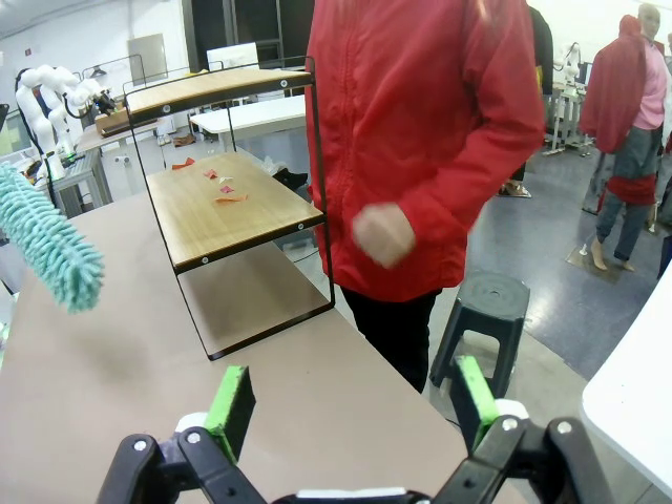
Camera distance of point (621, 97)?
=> Point (621, 97) sits about 138.9 cm away.
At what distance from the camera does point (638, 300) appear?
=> I'd say 157.5 cm.
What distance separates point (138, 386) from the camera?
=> The camera is 45.8 cm from point (138, 386).
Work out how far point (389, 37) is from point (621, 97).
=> About 173.4 cm, straight-line.
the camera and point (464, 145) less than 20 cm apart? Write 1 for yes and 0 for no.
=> 0
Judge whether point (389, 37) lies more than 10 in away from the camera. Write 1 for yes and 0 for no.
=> 1
